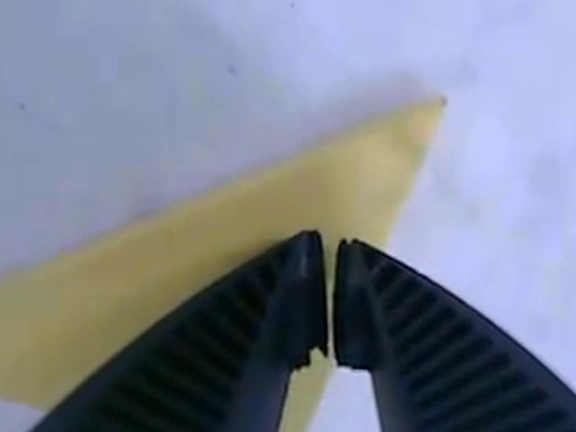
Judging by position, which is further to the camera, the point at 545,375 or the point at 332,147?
the point at 332,147

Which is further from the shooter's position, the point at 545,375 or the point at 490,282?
the point at 490,282

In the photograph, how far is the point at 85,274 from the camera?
14.0cm

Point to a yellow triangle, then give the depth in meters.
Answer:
[133,291], 0.141 meters

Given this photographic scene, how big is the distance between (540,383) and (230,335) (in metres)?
0.038

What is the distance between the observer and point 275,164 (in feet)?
0.447

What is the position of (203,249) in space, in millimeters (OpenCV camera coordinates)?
(-14, 5, 139)

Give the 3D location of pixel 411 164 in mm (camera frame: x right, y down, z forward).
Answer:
(20, -8, 135)

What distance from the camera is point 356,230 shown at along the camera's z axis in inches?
5.43

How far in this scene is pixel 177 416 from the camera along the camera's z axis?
3.75 inches

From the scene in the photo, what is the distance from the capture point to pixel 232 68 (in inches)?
5.21

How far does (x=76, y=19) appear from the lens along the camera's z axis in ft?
0.428

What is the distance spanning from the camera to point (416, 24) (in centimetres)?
12.9

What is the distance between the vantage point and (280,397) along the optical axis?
0.119 m

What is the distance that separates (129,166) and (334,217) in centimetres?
3.4

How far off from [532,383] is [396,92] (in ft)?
0.182

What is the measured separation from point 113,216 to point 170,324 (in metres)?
0.035
